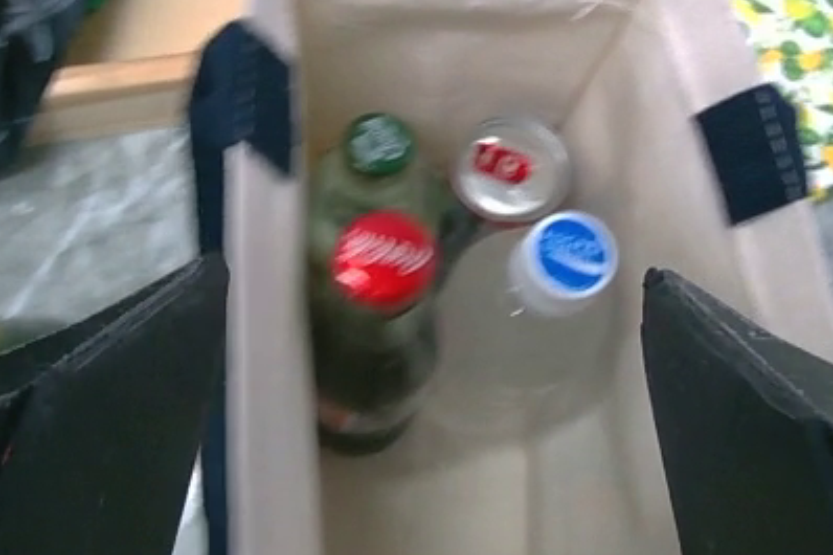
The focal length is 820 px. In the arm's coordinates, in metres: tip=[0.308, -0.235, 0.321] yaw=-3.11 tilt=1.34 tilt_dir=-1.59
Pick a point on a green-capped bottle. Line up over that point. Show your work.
Green-capped bottle: pixel (379, 145)
Spot straight below the gripper: (362, 439)
Gap right in the picture: about -0.003 m
Gap up in the picture: about 0.100 m
Picture right, in the arm's axes = (cos(yaw), sin(yaw)) = (cos(-3.11), sin(-3.11)) = (-1.000, -0.032)
Picture up, in the arm's axes = (-sin(yaw), cos(yaw)) = (0.032, -1.000)
Move = gap right * picture right + gap up * picture up = -0.003 * (-1.000, -0.032) + 0.100 * (0.032, -1.000) = (0.006, -0.100) m
Target = tip + move = (0.308, -0.235) + (0.006, -0.100) = (0.314, -0.335) m
Distance to move = sqrt(0.006^2 + (-0.100)^2) = 0.100 m
Lined up to begin with (within 0.02 m)? 0.100 >= 0.02, so no
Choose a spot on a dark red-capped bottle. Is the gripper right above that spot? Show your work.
Dark red-capped bottle: pixel (379, 275)
Spot straight below the gripper: (362, 439)
Gap right in the picture: about -0.005 m (measured in the arm's xy plane; from this camera angle, the point appears right of the landing spot)
Gap up in the picture: about 0.023 m
Picture right, in the arm's axes = (cos(yaw), sin(yaw)) = (cos(-3.11), sin(-3.11)) = (-1.000, -0.032)
Picture up, in the arm's axes = (-sin(yaw), cos(yaw)) = (0.032, -1.000)
Move = gap right * picture right + gap up * picture up = -0.005 * (-1.000, -0.032) + 0.023 * (0.032, -1.000) = (0.006, -0.023) m
Target = tip + move = (0.308, -0.235) + (0.006, -0.023) = (0.314, -0.258) m
Distance to move = sqrt(0.006^2 + (-0.023)^2) = 0.024 m
Lined up (within 0.02 m)? 0.024 >= 0.02, so no
